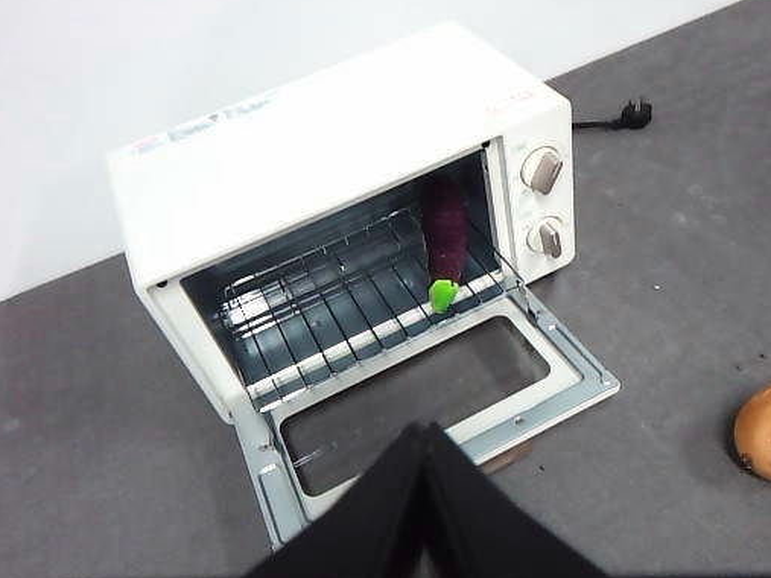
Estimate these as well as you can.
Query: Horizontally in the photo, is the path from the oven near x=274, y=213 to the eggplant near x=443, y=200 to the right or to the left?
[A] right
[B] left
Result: A
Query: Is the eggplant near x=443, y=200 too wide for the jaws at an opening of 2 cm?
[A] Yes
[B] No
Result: A
